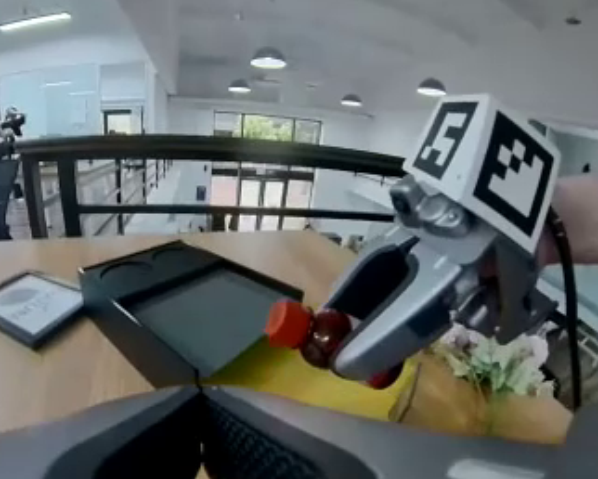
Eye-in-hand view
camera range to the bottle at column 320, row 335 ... 188 millimetres
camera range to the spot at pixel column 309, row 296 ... 547 millimetres
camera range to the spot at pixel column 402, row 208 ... 217 millimetres
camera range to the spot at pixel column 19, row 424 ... 152 millimetres
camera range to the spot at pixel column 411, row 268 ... 190 millimetres
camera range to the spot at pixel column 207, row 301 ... 347 millimetres
